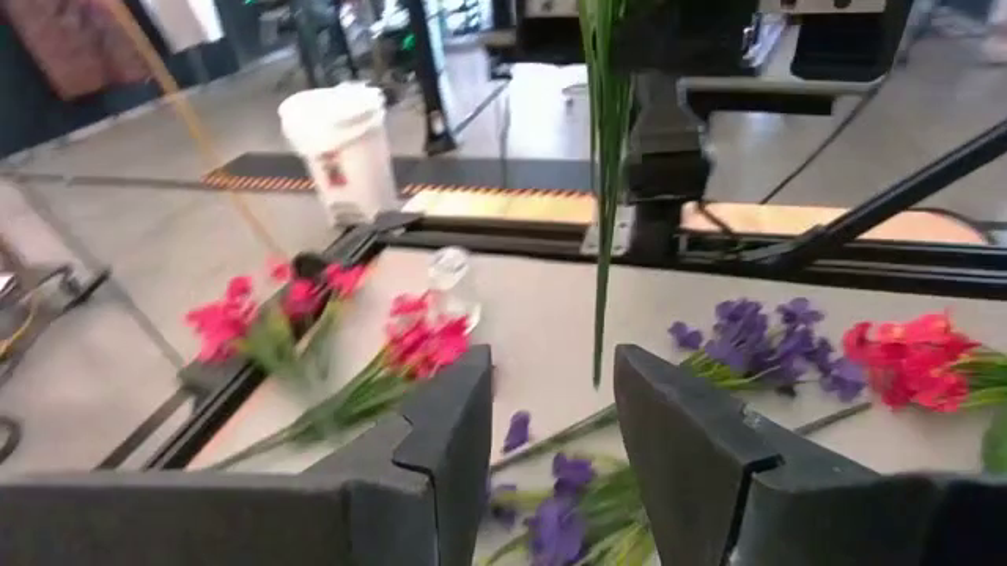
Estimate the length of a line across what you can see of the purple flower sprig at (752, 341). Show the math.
True size ≈ 14.1 cm
Edge pixels: (669, 333), (833, 349)
Size in the image = sqrt((833 - 669)^2 + (349 - 333)^2) = 165 px
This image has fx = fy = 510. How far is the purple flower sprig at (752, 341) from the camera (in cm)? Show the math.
Distance from the camera = focal length * true size / size in the image = 510 * 14.1 / 165 = 43.6 cm
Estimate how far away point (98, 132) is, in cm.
453.2
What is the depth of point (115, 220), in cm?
300.5
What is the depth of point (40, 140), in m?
3.919
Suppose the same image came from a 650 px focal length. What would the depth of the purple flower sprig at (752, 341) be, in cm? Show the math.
Distance from the camera = focal length * true size / size in the image = 650 * 14.1 / 165 = 55.5 cm
